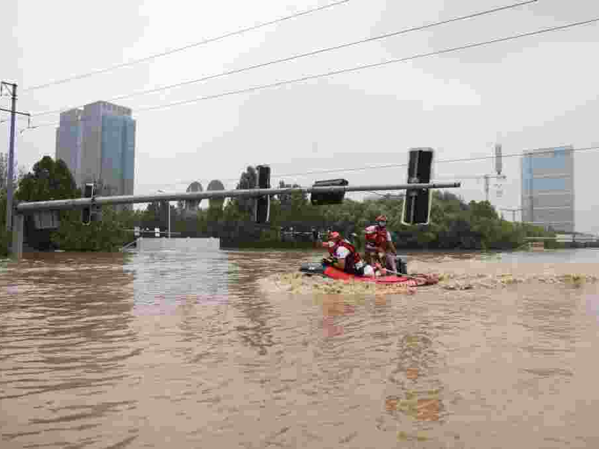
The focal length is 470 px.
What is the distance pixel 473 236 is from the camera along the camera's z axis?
71.6 m

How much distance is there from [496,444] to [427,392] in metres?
1.09

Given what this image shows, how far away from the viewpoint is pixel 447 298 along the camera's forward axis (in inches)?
440

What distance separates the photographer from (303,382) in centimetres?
453

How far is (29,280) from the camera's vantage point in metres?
15.6

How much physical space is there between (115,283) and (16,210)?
1632 centimetres

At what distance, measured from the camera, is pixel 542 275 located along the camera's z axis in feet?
61.1

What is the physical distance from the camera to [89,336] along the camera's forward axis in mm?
6621

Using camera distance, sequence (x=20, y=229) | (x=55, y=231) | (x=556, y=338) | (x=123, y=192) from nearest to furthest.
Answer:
(x=556, y=338)
(x=20, y=229)
(x=55, y=231)
(x=123, y=192)

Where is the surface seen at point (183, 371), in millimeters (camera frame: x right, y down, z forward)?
(-1186, 1513, 4882)

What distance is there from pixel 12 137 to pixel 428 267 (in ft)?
87.7

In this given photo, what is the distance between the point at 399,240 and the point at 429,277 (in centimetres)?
5654

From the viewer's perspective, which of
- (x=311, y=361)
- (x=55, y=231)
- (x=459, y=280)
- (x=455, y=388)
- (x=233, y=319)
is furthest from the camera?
(x=55, y=231)

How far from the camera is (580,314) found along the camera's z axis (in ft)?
28.7

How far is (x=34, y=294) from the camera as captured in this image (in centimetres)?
1180

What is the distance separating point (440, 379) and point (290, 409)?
1652mm

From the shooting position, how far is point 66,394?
4.17 metres

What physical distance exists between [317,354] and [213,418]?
226cm

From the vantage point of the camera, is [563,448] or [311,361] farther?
[311,361]

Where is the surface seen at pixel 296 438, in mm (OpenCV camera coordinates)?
(-17, 1477, 3263)

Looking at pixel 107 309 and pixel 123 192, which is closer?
pixel 107 309

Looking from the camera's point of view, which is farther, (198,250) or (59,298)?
(198,250)

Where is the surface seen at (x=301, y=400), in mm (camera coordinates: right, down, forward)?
(18, 1497, 4024)
